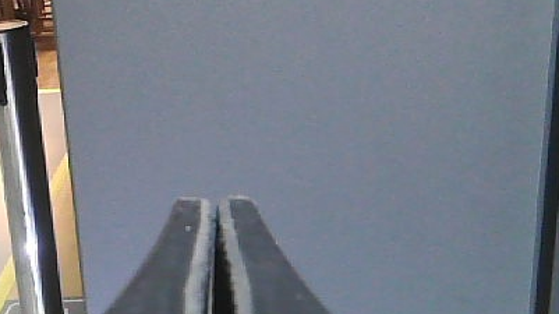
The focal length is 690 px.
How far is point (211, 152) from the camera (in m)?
0.554
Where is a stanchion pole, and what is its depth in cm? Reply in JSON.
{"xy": [7, 43], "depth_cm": 88.1}
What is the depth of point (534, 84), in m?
0.530
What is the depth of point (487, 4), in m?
0.506
